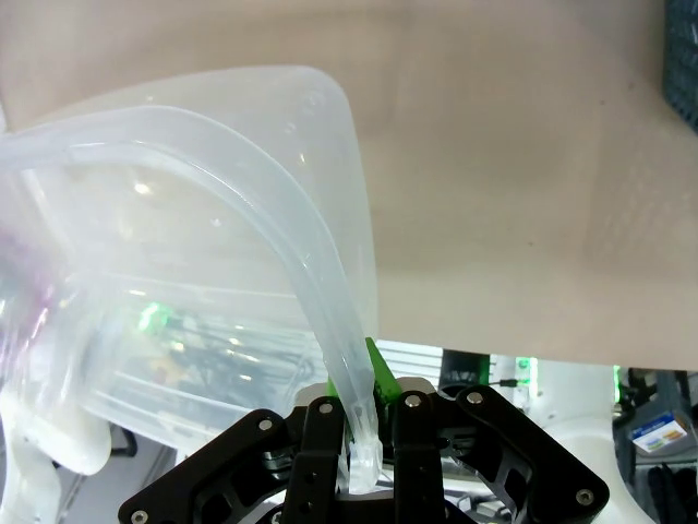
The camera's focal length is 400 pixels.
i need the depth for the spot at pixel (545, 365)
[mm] ~505mm
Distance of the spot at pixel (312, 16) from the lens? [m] ~0.225m
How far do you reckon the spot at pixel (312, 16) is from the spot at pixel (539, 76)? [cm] ~15.3cm
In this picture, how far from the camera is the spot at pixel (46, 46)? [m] ~0.270m
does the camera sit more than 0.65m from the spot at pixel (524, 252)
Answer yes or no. no
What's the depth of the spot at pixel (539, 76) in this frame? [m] ~0.213m
